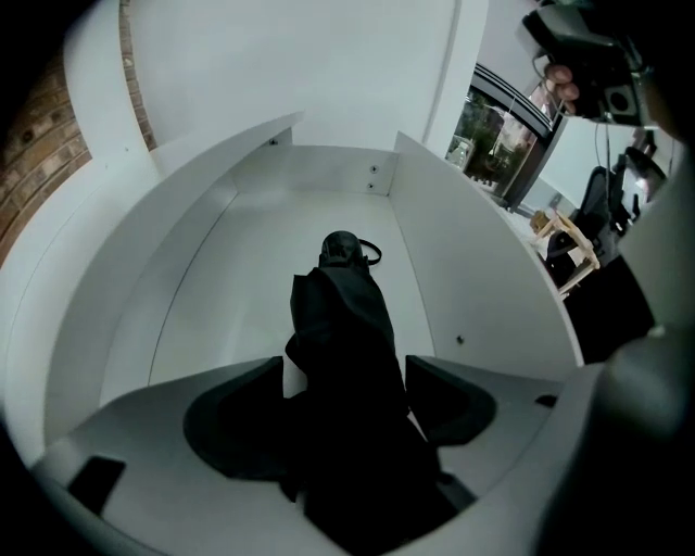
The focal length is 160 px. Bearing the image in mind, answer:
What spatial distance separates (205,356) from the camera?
116mm

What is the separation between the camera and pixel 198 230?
17.5 cm

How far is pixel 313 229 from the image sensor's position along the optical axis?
21.5 centimetres

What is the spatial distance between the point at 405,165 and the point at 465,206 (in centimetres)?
14.9

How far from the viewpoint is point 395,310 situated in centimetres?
16.1

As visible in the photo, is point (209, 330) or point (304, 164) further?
point (304, 164)

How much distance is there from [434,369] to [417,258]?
0.142 meters

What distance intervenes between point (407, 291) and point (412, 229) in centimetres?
8.1

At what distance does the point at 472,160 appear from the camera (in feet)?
3.956

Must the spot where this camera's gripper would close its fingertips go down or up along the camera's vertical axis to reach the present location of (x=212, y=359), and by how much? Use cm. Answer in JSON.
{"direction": "down", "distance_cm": 2.2}

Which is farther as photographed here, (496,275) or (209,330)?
(209,330)

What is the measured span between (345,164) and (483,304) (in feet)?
0.891

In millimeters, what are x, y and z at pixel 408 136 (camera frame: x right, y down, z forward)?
(88, -203, 183)

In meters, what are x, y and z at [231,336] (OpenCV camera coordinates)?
(-0.109, 0.055, 0.131)

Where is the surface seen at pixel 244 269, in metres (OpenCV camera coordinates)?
(-0.118, -0.009, 0.171)

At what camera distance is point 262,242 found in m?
0.195

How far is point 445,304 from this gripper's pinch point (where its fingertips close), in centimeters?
8.6

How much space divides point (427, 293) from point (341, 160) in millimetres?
241

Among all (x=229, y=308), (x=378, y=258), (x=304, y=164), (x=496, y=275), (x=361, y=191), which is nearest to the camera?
(x=496, y=275)

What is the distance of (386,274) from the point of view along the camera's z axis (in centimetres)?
18.5

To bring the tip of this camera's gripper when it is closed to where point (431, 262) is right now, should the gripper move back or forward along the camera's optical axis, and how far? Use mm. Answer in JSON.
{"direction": "forward", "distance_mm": 44}

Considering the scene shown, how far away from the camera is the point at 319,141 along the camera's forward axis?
48.4 cm

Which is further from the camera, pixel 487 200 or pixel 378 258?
pixel 378 258

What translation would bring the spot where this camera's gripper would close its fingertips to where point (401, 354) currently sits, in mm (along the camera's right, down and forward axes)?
(41, 16, 27)

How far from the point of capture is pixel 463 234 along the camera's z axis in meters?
0.109

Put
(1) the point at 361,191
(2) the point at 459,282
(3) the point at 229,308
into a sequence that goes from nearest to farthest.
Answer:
(2) the point at 459,282, (3) the point at 229,308, (1) the point at 361,191

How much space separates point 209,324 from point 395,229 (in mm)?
260
